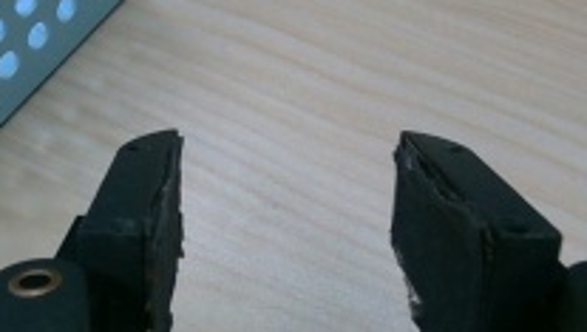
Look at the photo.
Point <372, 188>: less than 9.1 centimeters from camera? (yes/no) No.
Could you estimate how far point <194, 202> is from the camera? Its depth is about 19.3 centimeters.
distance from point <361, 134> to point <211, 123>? approx 5.1 centimeters
